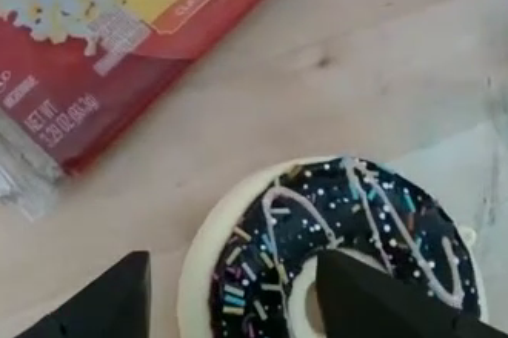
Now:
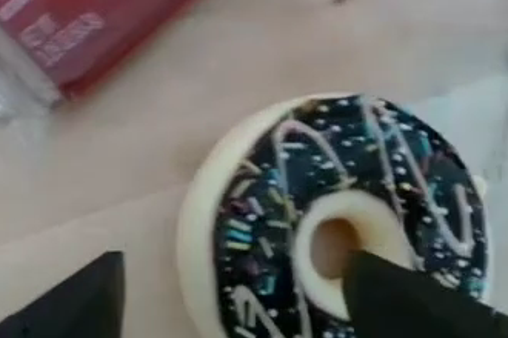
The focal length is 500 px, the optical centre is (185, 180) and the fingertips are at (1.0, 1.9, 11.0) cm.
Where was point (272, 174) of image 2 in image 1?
[263, 240]
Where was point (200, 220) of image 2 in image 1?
[198, 287]
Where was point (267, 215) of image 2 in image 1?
[259, 279]
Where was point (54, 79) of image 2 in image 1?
[56, 158]
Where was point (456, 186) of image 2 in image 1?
[442, 239]
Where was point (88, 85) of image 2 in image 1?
[88, 161]
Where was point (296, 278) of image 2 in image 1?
out of view
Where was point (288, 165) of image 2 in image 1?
[277, 230]
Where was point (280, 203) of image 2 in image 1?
[272, 267]
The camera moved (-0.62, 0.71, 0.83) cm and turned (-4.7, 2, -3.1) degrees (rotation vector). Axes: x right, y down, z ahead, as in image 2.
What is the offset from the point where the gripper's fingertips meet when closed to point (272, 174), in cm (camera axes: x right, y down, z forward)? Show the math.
In image 1: (263, 240)
Lens distortion: small
Corrected for the turn = (263, 240) rotated by (4.7, -2, 3.1) degrees = (243, 202)
Disparity in x = 243 - 272 = -29 px
Pixels from centre = 243 - 185 = 58 px
Depth = (focal length × move right - pixels from centre × move ahead) / disparity = (500 × (-0.62) - 58 × 0.83) / (-29) = (-310 - 48.14) / (-29) = -358.14 / (-29) = 12.3 cm
Right of the camera = (x - centre x) × depth / focal length = (272 - 185) × 12.3 / 500 = 2.1 cm
Down from the camera = (y - centre y) × depth / focal length = (174 - 180) × 12.3 / 500 = -0.1 cm
Offset = (right, down, depth) - fingertips = (2.1, -0.1, 12.3) - (1.0, 1.9, 11.0) = (1.1, -2.0, 1.3) cm
Between the fingers? no
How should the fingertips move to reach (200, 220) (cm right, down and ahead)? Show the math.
In image 1: (198, 287)
Lens distortion: small
Corrected for the turn = (198, 287) rotated by (4.7, -2, 3.1) degrees = (176, 245)
Disparity in y = 245 - 220 = 25 px
Pixels from centre = 245 - 180 = 65 px
Depth = (focal length × move down - pixels from centre × move ahead) / disparity = (500 × 0.71 - 65 × 0.83) / 25 = (355 - 53.95) / 25 = 301.05 / 25 = 12.0 cm
Right of the camera = (x - centre x) × depth / focal length = (200 - 185) × 12.0 / 500 = 0.4 cm
Down from the camera = (y - centre y) × depth / focal length = (220 - 180) × 12.0 / 500 = 1.0 cm
Offset = (right, down, depth) - fingertips = (0.4, 1.0, 12.0) - (1.0, 1.9, 11.0) = (-0.6, -0.9, 1.0) cm
Between the fingers? maybe
